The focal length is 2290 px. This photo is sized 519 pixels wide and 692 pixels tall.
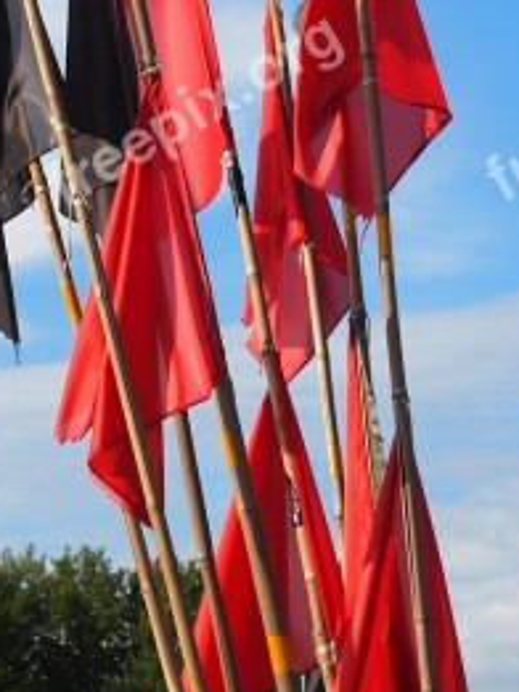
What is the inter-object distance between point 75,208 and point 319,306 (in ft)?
5.51

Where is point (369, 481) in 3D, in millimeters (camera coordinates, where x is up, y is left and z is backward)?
(-648, -529, -11062)

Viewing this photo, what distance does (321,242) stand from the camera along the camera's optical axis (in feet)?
38.8

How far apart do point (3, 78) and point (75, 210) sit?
1120 mm

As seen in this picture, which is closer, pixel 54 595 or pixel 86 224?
pixel 86 224

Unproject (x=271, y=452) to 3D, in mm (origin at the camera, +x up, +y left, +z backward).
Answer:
(-534, -60, -11611)

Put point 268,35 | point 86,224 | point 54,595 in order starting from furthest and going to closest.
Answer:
point 54,595
point 268,35
point 86,224

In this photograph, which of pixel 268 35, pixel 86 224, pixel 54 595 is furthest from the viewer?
pixel 54 595

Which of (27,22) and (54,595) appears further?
(54,595)

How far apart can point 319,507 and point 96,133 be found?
88.5 inches

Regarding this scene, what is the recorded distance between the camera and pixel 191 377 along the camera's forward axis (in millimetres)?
10249

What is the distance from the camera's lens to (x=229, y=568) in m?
11.7

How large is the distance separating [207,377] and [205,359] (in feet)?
0.29

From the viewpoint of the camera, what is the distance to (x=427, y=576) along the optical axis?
10066mm

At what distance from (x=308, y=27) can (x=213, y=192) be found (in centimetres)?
93

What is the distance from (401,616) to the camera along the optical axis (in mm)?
10172

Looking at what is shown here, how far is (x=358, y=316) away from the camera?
11.0 meters

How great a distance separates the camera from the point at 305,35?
10.7 meters

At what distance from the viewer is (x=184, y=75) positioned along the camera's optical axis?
1112cm

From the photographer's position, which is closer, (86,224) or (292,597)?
(86,224)

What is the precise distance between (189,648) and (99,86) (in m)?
2.60

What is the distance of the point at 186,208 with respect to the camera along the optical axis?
34.5 feet

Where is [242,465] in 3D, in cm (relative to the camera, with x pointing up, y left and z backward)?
(-51, 7, -991)
